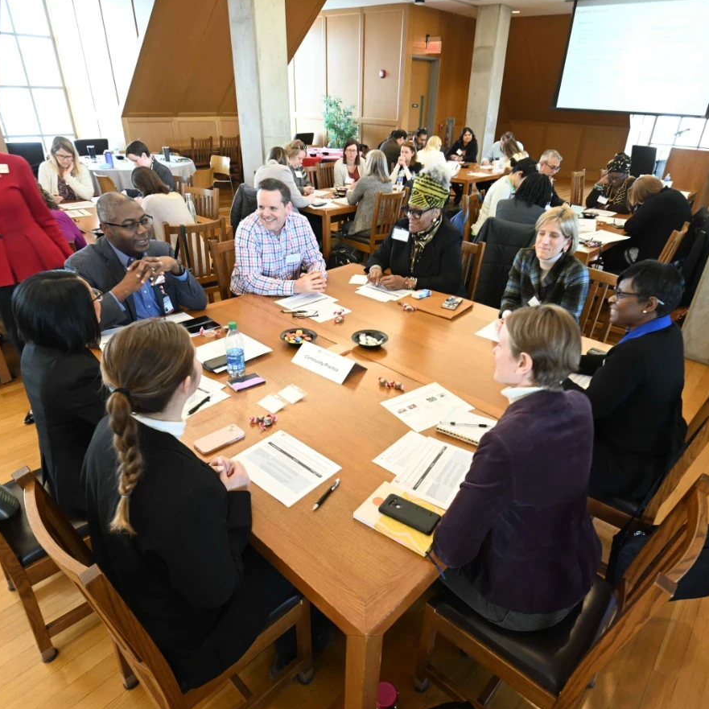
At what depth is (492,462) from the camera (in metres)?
1.03

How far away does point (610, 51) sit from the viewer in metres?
7.79

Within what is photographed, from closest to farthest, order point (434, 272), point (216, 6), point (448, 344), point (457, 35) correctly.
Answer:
point (448, 344) < point (434, 272) < point (216, 6) < point (457, 35)

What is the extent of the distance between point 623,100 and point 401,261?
7685mm

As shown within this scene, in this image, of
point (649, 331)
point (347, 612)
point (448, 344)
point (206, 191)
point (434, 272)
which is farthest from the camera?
point (206, 191)

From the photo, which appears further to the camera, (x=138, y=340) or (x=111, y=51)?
(x=111, y=51)

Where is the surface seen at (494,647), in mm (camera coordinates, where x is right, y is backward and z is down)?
(373, -1225, 780)

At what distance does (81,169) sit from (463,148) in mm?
6086

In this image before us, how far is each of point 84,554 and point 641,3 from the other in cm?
1004

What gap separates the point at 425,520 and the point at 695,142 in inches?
445

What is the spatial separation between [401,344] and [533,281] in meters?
0.90

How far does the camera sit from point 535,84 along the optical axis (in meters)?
10.9

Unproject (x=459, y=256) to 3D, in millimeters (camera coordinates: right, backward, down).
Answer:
(633, -2766, -590)

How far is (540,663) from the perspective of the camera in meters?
1.16

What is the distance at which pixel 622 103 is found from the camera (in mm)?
8003

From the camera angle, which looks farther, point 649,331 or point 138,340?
point 649,331

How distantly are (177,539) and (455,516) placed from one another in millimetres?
611

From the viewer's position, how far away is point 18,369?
3324 millimetres

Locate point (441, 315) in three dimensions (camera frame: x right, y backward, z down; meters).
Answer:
(0.44, -2.33, -0.20)

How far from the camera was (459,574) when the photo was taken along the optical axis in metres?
1.30

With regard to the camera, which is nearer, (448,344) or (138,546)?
(138,546)

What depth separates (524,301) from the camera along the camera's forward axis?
253 centimetres

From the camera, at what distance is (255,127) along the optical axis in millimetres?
5167
